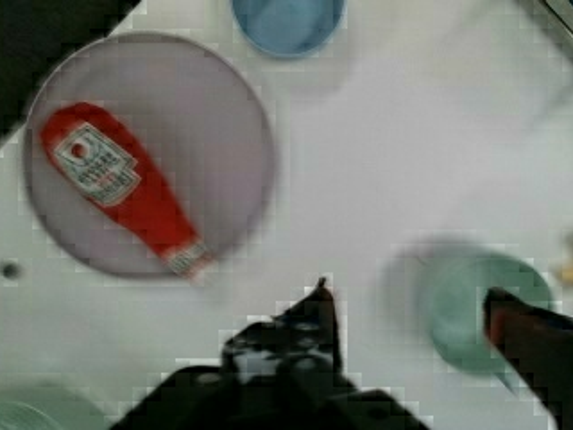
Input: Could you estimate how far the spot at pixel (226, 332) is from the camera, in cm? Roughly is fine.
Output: 62 cm.
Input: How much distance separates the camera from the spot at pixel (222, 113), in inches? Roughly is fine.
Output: Roughly 24 in.
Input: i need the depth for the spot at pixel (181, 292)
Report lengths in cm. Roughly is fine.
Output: Estimated at 62 cm.
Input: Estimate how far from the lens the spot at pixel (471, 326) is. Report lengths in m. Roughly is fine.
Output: Close to 0.61 m.
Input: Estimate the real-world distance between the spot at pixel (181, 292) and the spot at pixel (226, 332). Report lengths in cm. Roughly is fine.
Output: Close to 7 cm.
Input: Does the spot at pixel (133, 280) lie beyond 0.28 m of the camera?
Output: yes
